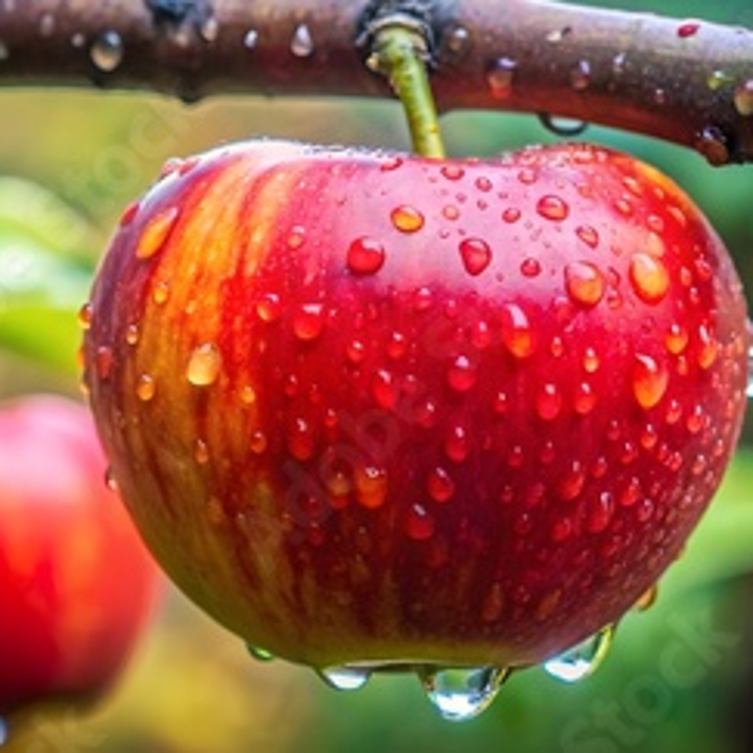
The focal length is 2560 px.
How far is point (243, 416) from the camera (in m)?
0.293
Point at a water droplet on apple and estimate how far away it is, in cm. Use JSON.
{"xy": [463, 689], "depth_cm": 32.2}
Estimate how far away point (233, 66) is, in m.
0.322
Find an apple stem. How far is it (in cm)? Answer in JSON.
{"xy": [410, 85], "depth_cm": 30.5}
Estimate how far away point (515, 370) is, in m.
0.291
